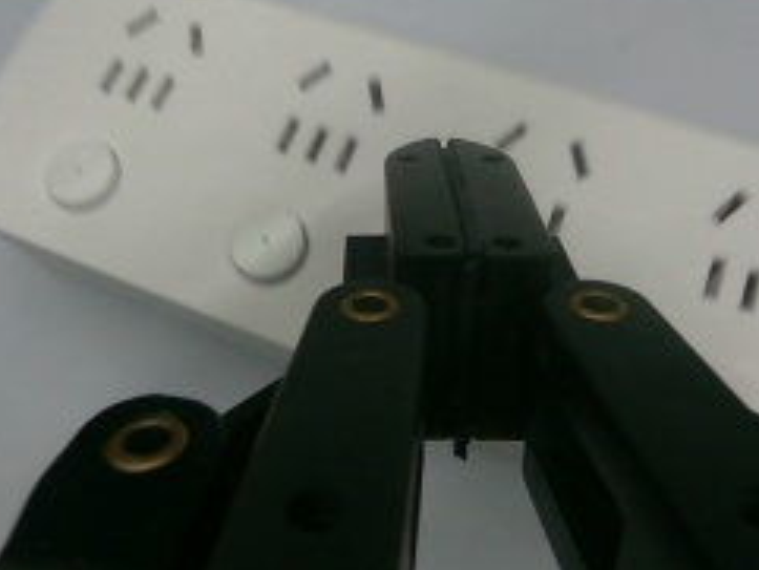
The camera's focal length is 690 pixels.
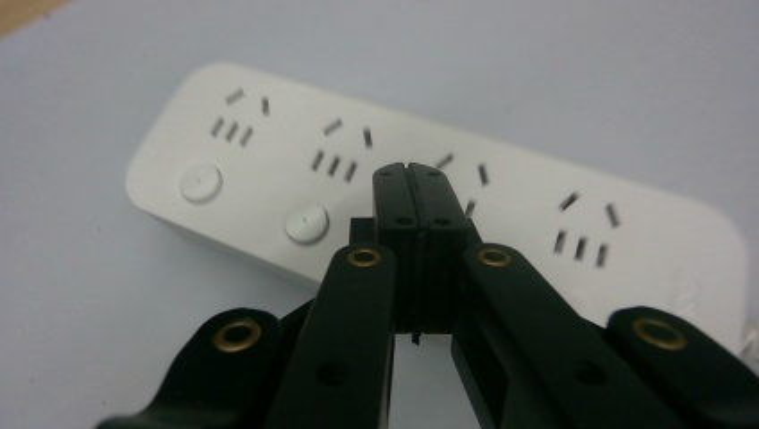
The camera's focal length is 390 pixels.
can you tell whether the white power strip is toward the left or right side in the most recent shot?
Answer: Left.
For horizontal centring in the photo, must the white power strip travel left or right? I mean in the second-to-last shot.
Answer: Right.
